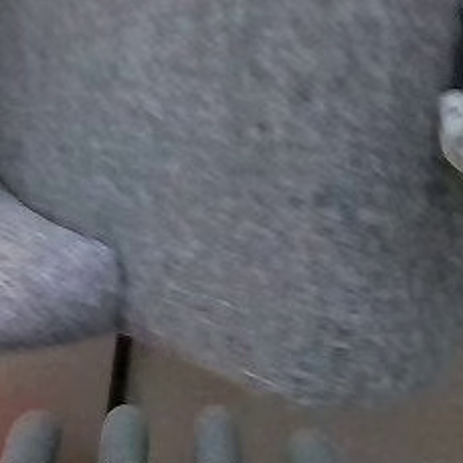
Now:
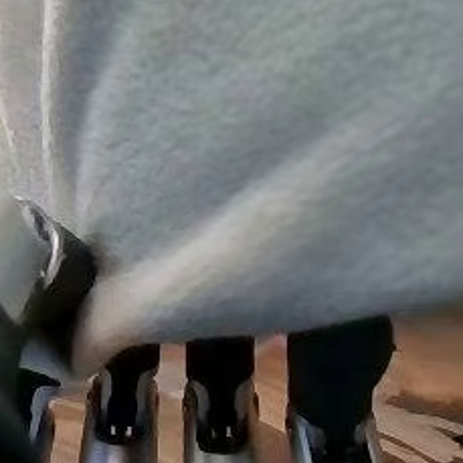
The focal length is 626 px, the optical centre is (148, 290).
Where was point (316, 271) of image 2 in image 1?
out of view
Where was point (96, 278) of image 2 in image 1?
out of view
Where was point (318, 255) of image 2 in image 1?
out of view
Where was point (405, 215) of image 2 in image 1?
out of view
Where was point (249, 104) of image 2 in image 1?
out of view
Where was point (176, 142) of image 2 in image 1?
out of view
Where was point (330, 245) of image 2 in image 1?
out of view
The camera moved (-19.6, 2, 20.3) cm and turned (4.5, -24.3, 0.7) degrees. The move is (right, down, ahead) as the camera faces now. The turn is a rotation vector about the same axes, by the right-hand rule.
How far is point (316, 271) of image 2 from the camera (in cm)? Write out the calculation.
In image 1: out of view, so can't triangulate
Depth by eye ~ 9.3 cm
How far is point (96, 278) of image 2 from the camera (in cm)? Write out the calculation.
In image 1: out of view, so can't triangulate
Depth by eye ~ 11.5 cm
